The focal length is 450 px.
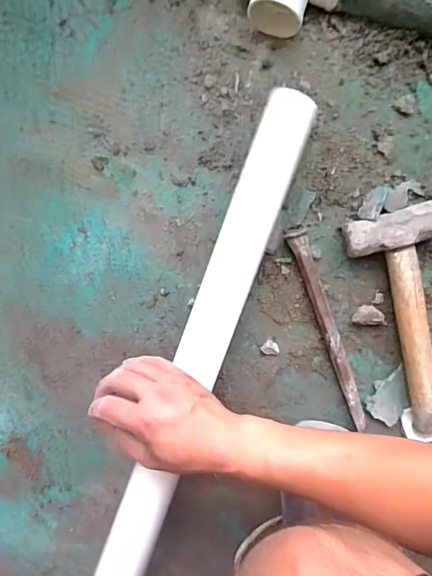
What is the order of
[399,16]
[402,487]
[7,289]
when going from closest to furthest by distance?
[402,487] → [399,16] → [7,289]

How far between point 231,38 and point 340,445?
431 mm

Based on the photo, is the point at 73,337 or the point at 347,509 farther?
the point at 73,337

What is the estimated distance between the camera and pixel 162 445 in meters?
0.381

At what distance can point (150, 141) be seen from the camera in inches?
20.33

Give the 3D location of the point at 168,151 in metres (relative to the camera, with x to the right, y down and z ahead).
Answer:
(-0.054, -0.153, 0.517)

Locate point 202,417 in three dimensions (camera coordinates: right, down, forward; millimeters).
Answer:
(-12, 115, 394)

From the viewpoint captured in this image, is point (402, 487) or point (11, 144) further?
point (11, 144)

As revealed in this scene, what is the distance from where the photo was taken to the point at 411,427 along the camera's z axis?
526 mm

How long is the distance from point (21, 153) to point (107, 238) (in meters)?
0.136

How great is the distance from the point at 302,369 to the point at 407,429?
0.459 feet

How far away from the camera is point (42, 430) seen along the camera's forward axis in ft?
1.814

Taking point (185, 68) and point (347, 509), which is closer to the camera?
point (347, 509)

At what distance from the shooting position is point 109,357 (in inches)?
21.39

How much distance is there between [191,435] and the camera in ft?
1.268

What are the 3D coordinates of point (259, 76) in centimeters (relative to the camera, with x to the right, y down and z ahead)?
(4.7, -22.8, 50.3)

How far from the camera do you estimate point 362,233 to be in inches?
19.08

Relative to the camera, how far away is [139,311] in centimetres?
53.4

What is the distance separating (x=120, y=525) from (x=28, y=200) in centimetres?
37.7

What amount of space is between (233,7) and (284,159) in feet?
0.626

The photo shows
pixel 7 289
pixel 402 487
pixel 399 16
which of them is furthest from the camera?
pixel 7 289

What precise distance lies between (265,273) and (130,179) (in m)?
0.187

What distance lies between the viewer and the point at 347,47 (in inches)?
19.61
